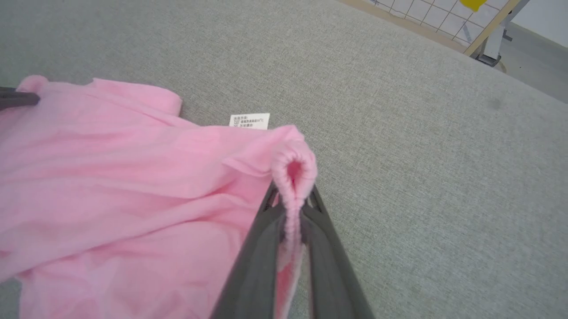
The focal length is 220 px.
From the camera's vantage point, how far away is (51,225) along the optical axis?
0.15m

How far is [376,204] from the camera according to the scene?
15.7 centimetres

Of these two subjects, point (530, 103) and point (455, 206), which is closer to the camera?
point (455, 206)

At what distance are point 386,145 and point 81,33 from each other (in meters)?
0.32

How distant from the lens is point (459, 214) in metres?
0.15

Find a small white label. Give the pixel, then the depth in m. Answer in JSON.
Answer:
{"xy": [250, 121], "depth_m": 0.184}

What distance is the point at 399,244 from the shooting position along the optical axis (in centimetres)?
14.6

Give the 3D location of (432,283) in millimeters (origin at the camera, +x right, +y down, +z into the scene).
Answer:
(94, 79, 136)

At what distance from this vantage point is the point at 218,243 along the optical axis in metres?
0.14

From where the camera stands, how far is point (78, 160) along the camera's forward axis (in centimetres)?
16.1

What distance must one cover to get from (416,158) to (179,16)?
0.903 ft

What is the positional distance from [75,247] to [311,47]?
9.88 inches

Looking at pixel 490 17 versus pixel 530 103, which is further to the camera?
pixel 490 17

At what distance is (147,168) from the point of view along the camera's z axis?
0.16 meters

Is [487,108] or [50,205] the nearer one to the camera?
[50,205]

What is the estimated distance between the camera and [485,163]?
6.68 inches

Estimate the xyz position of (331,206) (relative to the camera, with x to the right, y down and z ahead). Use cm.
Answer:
(3.4, 3.4, 15.6)

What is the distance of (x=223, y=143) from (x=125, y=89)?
104 mm
